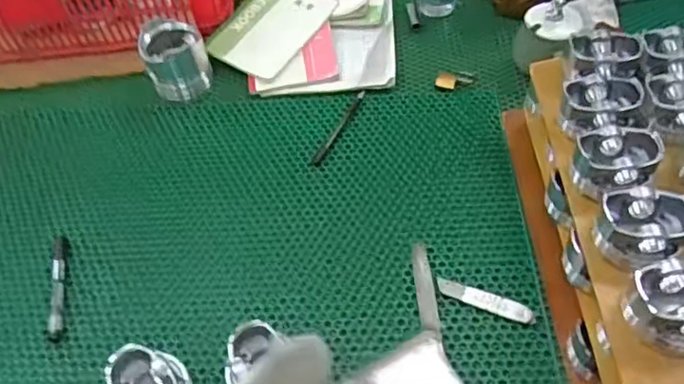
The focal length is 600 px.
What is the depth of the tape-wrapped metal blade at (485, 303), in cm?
68.0
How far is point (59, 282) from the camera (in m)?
0.722
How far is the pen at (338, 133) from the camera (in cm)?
86.5
